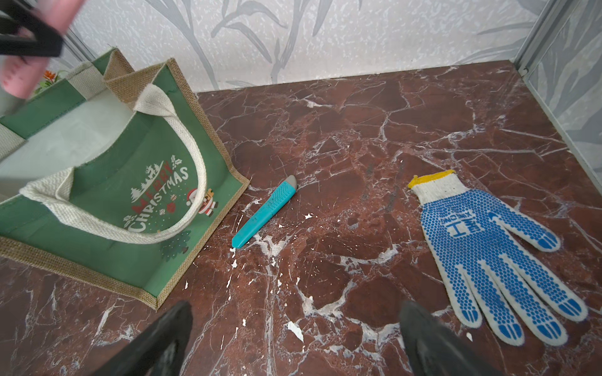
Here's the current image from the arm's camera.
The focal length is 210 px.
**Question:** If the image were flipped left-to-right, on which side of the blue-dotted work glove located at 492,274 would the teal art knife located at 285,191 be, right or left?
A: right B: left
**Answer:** A

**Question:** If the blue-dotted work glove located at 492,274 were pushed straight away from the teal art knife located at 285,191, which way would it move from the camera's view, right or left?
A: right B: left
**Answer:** A

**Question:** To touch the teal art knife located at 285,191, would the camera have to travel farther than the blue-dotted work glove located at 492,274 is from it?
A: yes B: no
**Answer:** A

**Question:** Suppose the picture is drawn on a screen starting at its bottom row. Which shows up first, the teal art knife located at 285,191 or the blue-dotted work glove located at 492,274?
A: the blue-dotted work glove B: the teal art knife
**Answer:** A

